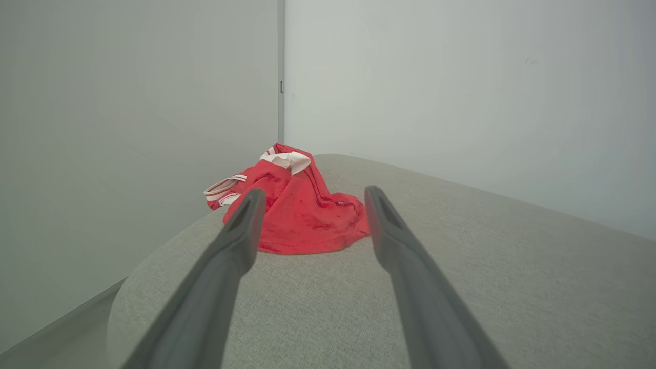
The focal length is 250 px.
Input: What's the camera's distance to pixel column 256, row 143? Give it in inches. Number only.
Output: 32.3
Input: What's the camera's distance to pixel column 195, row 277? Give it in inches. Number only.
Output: 2.6
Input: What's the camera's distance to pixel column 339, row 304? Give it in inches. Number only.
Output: 9.9
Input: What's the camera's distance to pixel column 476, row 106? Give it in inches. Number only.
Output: 24.2
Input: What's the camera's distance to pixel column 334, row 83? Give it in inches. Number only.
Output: 30.4
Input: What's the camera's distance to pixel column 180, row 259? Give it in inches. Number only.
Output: 11.8
